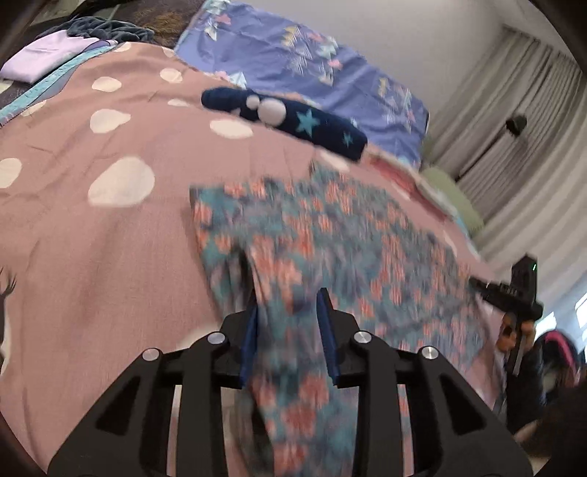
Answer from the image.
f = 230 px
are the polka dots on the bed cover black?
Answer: no, they're white
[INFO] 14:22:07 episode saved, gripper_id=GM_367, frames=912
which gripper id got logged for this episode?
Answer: The logged gripper id is GM_367.
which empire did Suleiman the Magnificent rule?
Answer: the Ottoman Empire
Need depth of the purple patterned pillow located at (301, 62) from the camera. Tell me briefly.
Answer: The purple patterned pillow located at (301, 62) sits about 31.9 inches away.
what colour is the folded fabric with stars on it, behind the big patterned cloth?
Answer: navy blue
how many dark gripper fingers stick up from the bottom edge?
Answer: two
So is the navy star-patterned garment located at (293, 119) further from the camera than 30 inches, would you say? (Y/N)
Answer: N.
